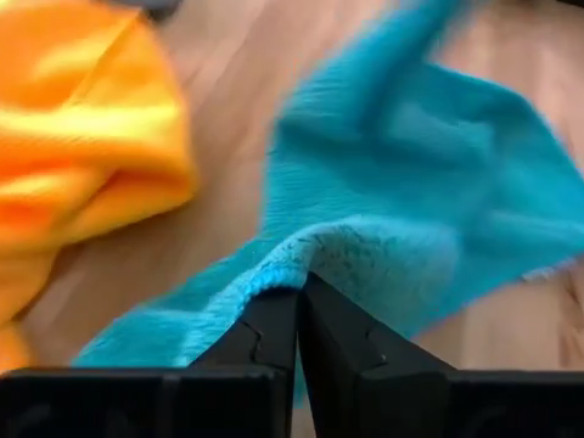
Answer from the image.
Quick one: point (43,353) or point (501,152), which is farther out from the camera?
Point (501,152) is further away.

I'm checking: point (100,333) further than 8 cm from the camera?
Yep

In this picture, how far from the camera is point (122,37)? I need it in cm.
20.2 cm, roughly.

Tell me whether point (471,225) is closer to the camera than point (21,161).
Nope

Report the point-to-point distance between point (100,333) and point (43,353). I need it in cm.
Straight line: 2.3 cm.

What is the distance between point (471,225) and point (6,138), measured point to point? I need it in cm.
About 20.6 cm.

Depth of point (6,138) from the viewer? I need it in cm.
I'd estimate 13.4 cm.

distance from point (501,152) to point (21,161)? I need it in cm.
Close to 24.1 cm.

